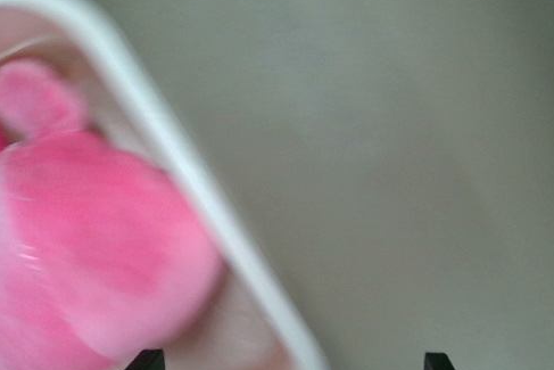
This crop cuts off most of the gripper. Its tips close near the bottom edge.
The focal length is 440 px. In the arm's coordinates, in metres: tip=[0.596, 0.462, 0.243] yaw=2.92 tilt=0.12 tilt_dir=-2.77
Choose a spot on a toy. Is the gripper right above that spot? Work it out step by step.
Toy: pixel (91, 263)
Where the gripper would land: (287, 257)
Offset right in the picture ≈ -0.119 m
Offset up in the picture ≈ 0.020 m
Picture right, in the arm's axes = (cos(yaw), sin(yaw)) = (cos(2.92), sin(2.92)) = (-0.976, 0.220)
Picture up, in the arm's axes = (-sin(yaw), cos(yaw)) = (-0.220, -0.976)
Move = offset right × picture right + offset up × picture up = -0.119 × (-0.976, 0.220) + 0.020 × (-0.220, -0.976) = (0.112, -0.046) m
Goal = tip + move = (0.596, 0.462) + (0.112, -0.046) = (0.708, 0.416) m
Distance to move = √(0.112² + (-0.046)²) = 0.121 m
Lined up (within 0.02 m)? 0.121 ≥ 0.02, so no
